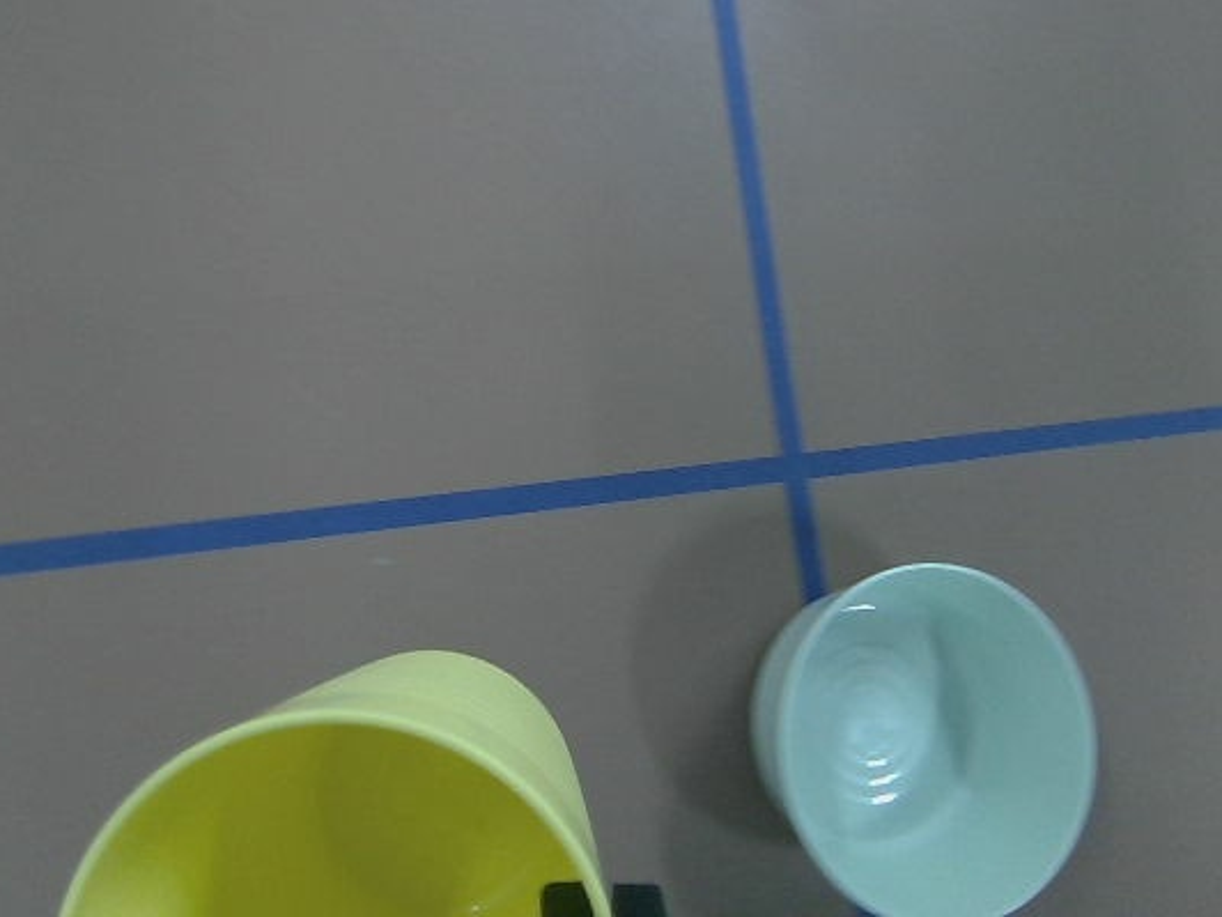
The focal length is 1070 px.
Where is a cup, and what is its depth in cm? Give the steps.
Position in the image: (922, 711)
Opposite edges: (752, 740), (1096, 740)
Size in the image = 1096 - 752 = 344 px
Real size ≈ 12.2 cm
Distance from the camera = focal length * real size / size in the image = 1070 * 12.2 / 344 = 37.9 cm
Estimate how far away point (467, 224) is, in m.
0.412
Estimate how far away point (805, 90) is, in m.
0.452
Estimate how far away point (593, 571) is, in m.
0.400
